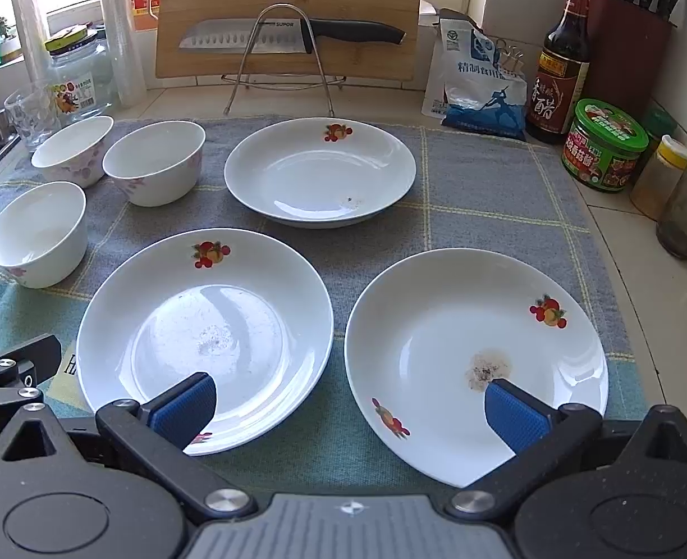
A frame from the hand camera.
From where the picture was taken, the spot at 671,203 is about 0.36 meters away.
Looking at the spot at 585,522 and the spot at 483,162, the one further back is the spot at 483,162.
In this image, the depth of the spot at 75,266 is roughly 0.32 meters.
